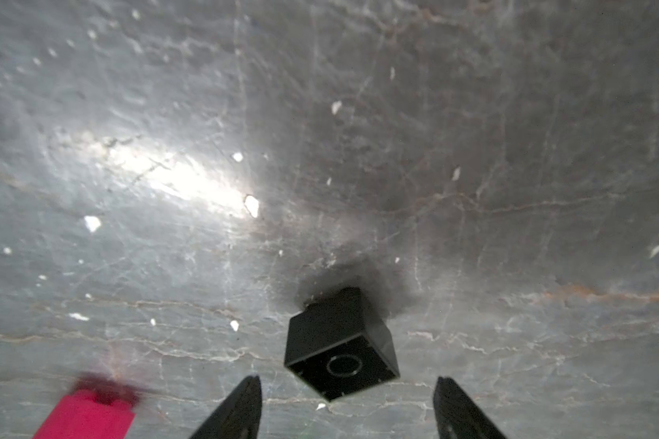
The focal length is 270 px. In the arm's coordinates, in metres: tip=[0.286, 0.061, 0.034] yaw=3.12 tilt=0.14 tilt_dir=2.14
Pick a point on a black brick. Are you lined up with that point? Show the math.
Black brick: pixel (342, 344)
Where the gripper would land: (352, 371)
Error right in the picture ≈ -0.003 m
Error up in the picture ≈ 0.012 m
Picture right, in the arm's axes = (cos(yaw), sin(yaw)) = (cos(3.12), sin(3.12)) = (-1.000, 0.022)
Picture up, in the arm's axes = (-sin(yaw), cos(yaw)) = (-0.022, -1.000)
Move = error right × picture right + error up × picture up = -0.003 × (-1.000, 0.022) + 0.012 × (-0.022, -1.000) = (0.003, -0.012) m
New position = tip + move = (0.286, 0.061) + (0.003, -0.012) = (0.289, 0.049) m
Distance to move = √(0.003² + (-0.012)²) = 0.012 m
Lined up (within 0.02 m)? 0.012 < 0.02, so yes
